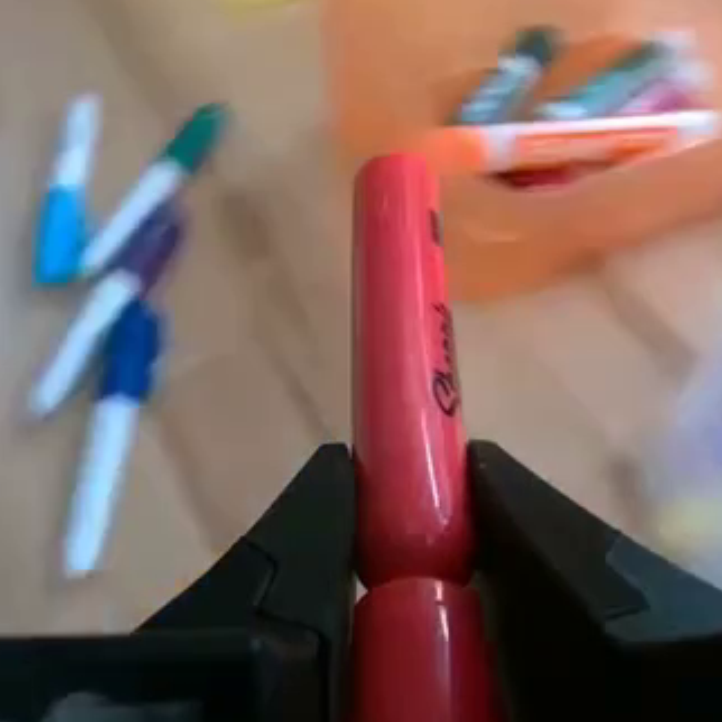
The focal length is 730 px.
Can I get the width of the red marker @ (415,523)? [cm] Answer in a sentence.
The red marker @ (415,523) is roughly 1.5 centimeters across.
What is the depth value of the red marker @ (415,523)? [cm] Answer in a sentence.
The photo places the red marker @ (415,523) at a depth of 8.6 centimeters.
